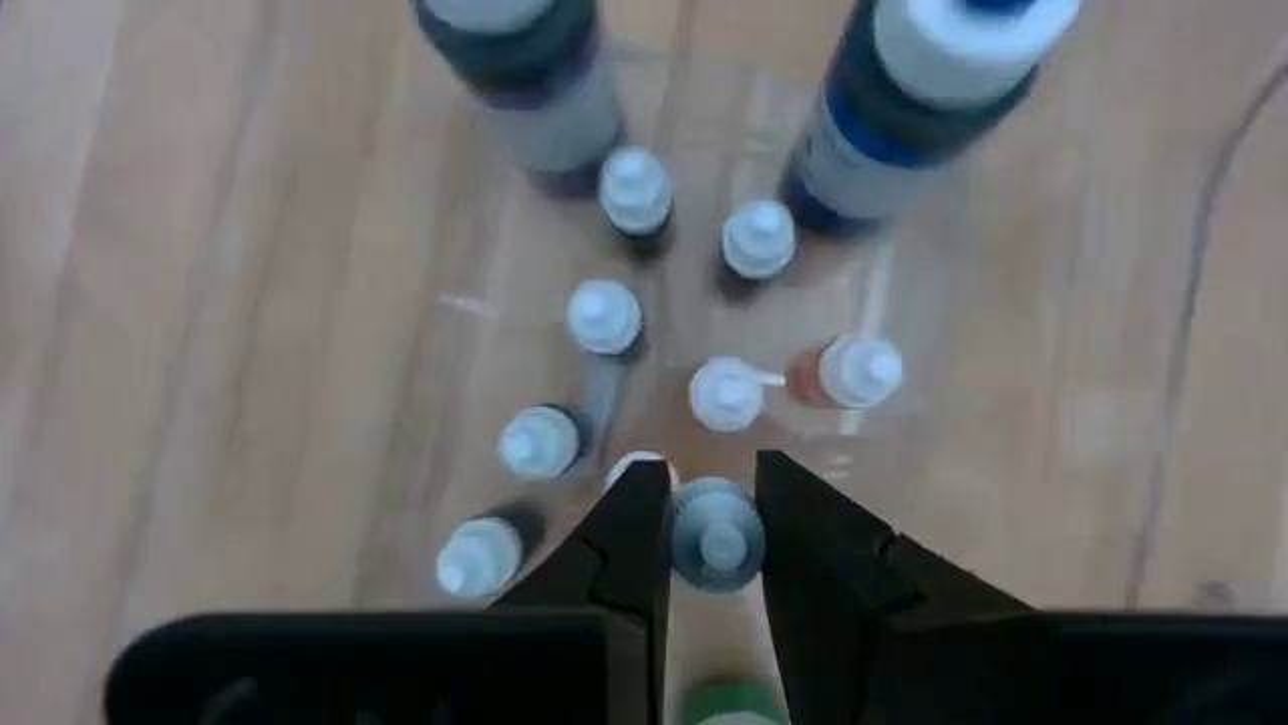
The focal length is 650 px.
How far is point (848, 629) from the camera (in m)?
0.06
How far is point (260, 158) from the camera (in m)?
0.19
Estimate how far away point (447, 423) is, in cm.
18.4
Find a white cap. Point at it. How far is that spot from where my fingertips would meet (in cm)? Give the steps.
Where the fingertips would meet: pixel (709, 476), depth ≈ 10.9 cm
White cap: pixel (757, 238), depth ≈ 14.9 cm
Forward = object depth - fingertip depth = 14.9 - 10.9 = 4.0 cm
Right of the fingertips ≈ 1.5 cm
Down from the fingertips ≈ -4.8 cm
Straight-line distance = sqrt(forward^2 + right^2 + down^2) = sqrt(4.0^2 + 1.5^2 + (-4.8)^2) = 6.4 cm
